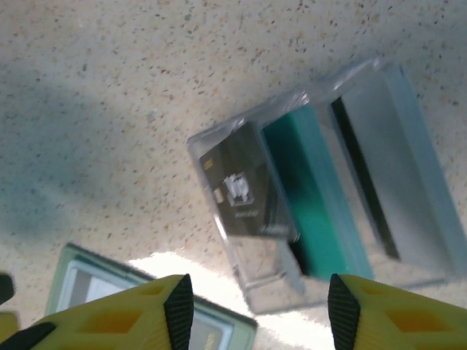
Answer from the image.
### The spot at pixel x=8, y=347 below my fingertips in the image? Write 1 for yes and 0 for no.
1

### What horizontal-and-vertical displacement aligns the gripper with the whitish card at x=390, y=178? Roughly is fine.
right by 0.06 metres, up by 0.01 metres

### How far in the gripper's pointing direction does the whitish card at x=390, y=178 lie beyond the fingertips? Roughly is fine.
0.05 metres

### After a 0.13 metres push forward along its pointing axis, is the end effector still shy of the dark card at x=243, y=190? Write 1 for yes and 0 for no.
0

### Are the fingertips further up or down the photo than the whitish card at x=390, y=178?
down

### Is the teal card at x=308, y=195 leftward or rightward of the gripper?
right

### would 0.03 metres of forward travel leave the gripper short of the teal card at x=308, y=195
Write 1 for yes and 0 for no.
1

